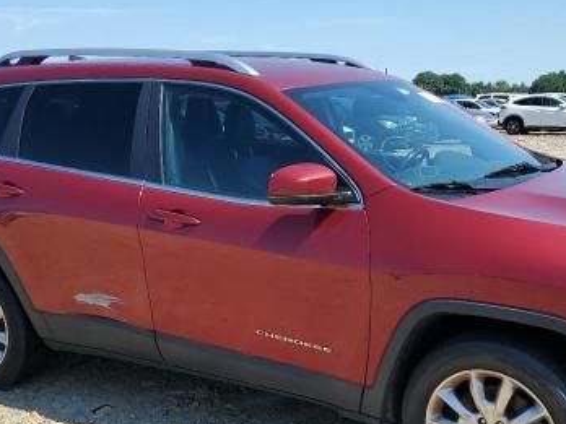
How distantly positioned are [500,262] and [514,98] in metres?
34.6

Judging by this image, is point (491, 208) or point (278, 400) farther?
point (278, 400)

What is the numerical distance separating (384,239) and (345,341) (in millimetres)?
466

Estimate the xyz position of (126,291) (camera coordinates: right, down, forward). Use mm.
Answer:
(-752, 385, 4146)

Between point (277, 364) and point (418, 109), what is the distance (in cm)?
150

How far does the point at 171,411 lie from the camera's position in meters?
4.44

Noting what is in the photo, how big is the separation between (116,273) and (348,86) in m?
1.44

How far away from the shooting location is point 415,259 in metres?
3.24

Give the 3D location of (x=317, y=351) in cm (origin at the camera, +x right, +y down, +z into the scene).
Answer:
(15, 59, 355)

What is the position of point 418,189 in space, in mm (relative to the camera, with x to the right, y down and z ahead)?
(551, -93, 3451)

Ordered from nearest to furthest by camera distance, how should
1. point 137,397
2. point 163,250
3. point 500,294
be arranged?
point 500,294
point 163,250
point 137,397

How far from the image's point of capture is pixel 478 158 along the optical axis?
4013mm

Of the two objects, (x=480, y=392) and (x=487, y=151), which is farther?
(x=487, y=151)

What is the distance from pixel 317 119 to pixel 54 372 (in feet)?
8.02

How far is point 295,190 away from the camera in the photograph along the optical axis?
10.9ft

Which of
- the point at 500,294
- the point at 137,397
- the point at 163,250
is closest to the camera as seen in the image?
the point at 500,294

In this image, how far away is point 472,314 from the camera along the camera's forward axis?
10.2 feet

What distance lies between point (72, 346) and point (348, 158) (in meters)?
1.90

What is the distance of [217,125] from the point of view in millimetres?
3991

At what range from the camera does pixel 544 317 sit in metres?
2.96

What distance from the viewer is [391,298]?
10.8 ft

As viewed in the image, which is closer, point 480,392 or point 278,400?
point 480,392

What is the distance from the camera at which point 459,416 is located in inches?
127
